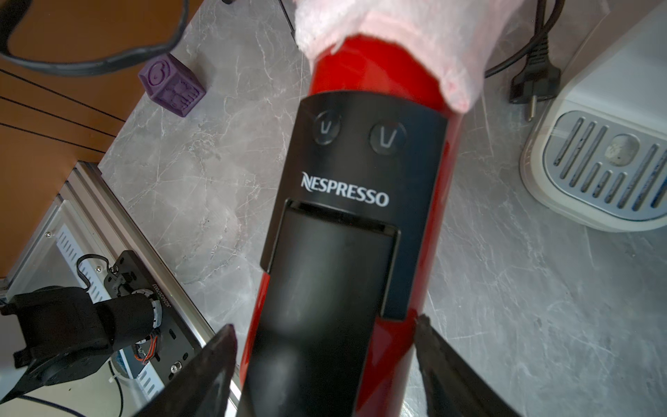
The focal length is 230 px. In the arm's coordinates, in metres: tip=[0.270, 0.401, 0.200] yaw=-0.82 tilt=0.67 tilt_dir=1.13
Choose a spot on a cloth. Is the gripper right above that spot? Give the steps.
Cloth: pixel (448, 32)
Where the gripper would land: (327, 337)
Gap right in the picture ≈ 0.049 m
Gap up in the picture ≈ 0.106 m
Picture right, in the arm's axes = (cos(yaw), sin(yaw)) = (cos(-0.82), sin(-0.82)) = (0.682, -0.731)
Picture up, in the arm's axes = (-sin(yaw), cos(yaw)) = (0.731, 0.682)
Move = gap right × picture right + gap up × picture up = 0.049 × (0.682, -0.731) + 0.106 × (0.731, 0.682) = (0.111, 0.036) m
Target = tip + move = (0.270, 0.401) + (0.111, 0.036) = (0.381, 0.437) m
Length of the move = √(0.111² + 0.036²) = 0.117 m
Lined up (within 0.02 m)? 0.117 ≥ 0.02, so no
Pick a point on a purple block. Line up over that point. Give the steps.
Purple block: pixel (172, 86)
Where the gripper would land: (327, 337)
Gap right in the picture ≈ -0.273 m
Gap up in the picture ≈ 0.241 m
Picture right, in the arm's axes = (cos(yaw), sin(yaw)) = (cos(-0.82), sin(-0.82)) = (0.682, -0.731)
Picture up, in the arm's axes = (-sin(yaw), cos(yaw)) = (0.731, 0.682)
Move = gap right × picture right + gap up × picture up = -0.273 × (0.682, -0.731) + 0.241 × (0.731, 0.682) = (-0.010, 0.364) m
Target = tip + move = (0.270, 0.401) + (-0.010, 0.364) = (0.260, 0.765) m
Length of the move = √((-0.010)² + 0.364²) = 0.364 m
Lined up before the move (within 0.02 m)? 0.364 ≥ 0.02, so no
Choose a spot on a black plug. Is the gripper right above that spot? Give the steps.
Black plug: pixel (536, 83)
Where the gripper would land: (327, 337)
Gap right in the picture ≈ 0.161 m
Gap up in the picture ≈ 0.177 m
Picture right, in the arm's axes = (cos(yaw), sin(yaw)) = (cos(-0.82), sin(-0.82)) = (0.682, -0.731)
Picture up, in the arm's axes = (-sin(yaw), cos(yaw)) = (0.731, 0.682)
Move = gap right × picture right + gap up × picture up = 0.161 × (0.682, -0.731) + 0.177 × (0.731, 0.682) = (0.239, 0.003) m
Target = tip + move = (0.270, 0.401) + (0.239, 0.003) = (0.509, 0.404) m
Length of the move = √(0.239² + 0.003²) = 0.239 m
Lined up (within 0.02 m)? 0.239 ≥ 0.02, so no
